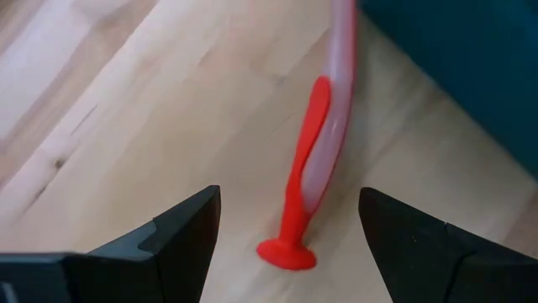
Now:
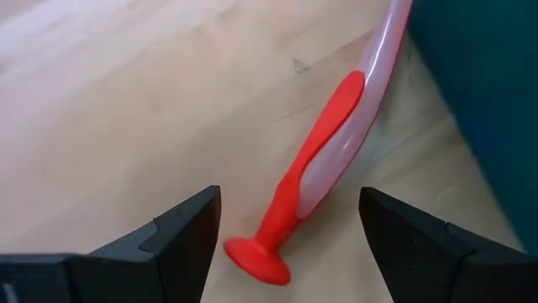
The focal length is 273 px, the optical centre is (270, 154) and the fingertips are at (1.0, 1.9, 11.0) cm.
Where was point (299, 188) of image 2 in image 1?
[301, 188]
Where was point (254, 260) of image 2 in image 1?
[281, 255]
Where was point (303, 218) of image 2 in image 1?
[311, 212]
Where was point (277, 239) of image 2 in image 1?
[296, 234]
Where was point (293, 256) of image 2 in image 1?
[316, 241]
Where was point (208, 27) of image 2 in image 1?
[194, 75]
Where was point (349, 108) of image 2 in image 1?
[324, 111]
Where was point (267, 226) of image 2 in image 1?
[286, 226]
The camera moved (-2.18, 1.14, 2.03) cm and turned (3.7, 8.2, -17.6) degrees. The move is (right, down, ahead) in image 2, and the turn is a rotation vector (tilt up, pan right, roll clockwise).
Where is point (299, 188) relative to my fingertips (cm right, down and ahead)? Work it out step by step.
Match in image 1: (301, 188)
Lens distortion: small
Without the rotation = (301, 188) rotated by (-3.7, -8.2, 17.6) degrees = (248, 208)
Parallax in x = 248 - 299 = -51 px
Pixels from centre = 248 - 270 = -22 px
Depth = (focal length · move right - pixels from centre · move ahead) / parallax = (273 · (-2.18) - (-22) · 2.03) / (-51) = (-595.14 - (-44.66)) / (-51) = -550.48 / (-51) = 10.8 cm
Right of the camera = (x - centre x) · depth / focal length = (299 - 270) · 10.8 / 273 = 1.1 cm
Down from the camera = (y - centre y) · depth / focal length = (188 - 154) · 10.8 / 273 = 1.3 cm
From the fingertips = (right, down, depth) - fingertips = (1.1, 1.3, 10.8) - (1.0, 1.9, 11.0) = (0.1, -0.6, -0.2) cm
Is that point where the fingertips would close? yes
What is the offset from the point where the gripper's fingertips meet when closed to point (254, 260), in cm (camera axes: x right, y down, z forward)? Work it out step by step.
Match in image 1: (281, 255)
Lens distortion: small
Without the rotation = (281, 255) rotated by (-3.7, -8.2, 17.6) degrees = (207, 269)
Parallax in x = 207 - 254 = -47 px
Pixels from centre = 207 - 270 = -63 px
Depth = (focal length · move right - pixels from centre · move ahead) / parallax = (273 · (-2.18) - (-63) · 2.03) / (-47) = (-595.14 - (-127.89)) / (-47) = -467.25 / (-47) = 9.9 cm
Right of the camera = (x - centre x) · depth / focal length = (254 - 270) · 9.9 / 273 = -0.6 cm
Down from the camera = (y - centre y) · depth / focal length = (260 - 154) · 9.9 / 273 = 3.8 cm
From the fingertips = (right, down, depth) - fingertips = (-0.6, 3.8, 9.9) - (1.0, 1.9, 11.0) = (-1.6, 1.9, -1.1) cm
Is that point where the fingertips would close? maybe
